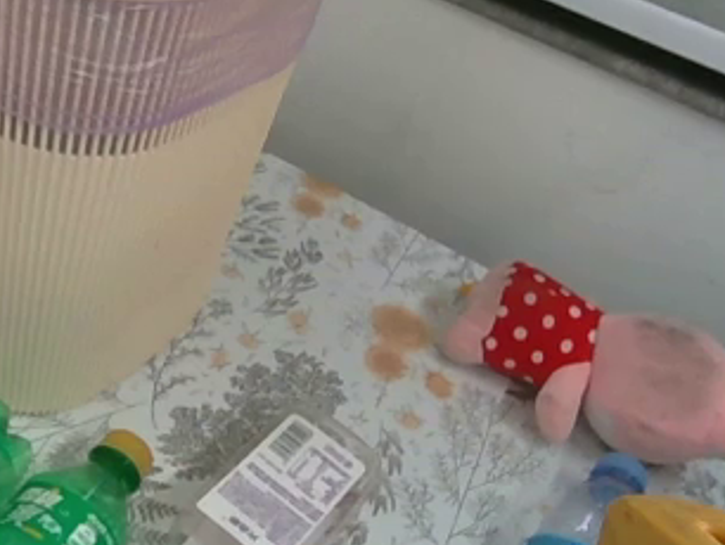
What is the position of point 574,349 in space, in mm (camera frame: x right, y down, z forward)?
(136, 49, 655)

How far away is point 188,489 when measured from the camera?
1.748 feet

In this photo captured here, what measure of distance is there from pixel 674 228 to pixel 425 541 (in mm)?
421

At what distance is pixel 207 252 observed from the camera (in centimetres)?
56.5

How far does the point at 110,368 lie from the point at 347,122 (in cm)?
46.0

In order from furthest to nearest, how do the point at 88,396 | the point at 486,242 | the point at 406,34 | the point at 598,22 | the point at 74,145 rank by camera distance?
the point at 486,242, the point at 406,34, the point at 598,22, the point at 88,396, the point at 74,145

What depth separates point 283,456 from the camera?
521 mm

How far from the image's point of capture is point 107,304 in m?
0.490

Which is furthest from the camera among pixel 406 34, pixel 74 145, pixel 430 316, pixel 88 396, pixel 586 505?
pixel 406 34

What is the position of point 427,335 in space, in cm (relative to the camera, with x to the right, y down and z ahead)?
(4.4, 4.5, 70.2)

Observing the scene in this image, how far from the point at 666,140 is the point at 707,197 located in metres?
0.059

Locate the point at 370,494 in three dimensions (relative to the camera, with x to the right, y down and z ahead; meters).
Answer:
(0.003, 0.131, 0.576)

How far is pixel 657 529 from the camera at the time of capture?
8.9 cm

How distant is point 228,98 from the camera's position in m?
0.447

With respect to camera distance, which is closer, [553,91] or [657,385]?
[657,385]

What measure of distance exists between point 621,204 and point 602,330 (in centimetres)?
23.7

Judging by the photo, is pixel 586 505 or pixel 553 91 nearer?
pixel 586 505

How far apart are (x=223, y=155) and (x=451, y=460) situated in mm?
256

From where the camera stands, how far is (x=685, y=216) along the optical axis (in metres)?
0.849

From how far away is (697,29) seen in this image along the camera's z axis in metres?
0.744

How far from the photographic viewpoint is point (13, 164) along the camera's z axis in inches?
15.97

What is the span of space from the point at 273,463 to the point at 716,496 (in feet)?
1.064

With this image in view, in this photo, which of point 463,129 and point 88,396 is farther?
point 463,129
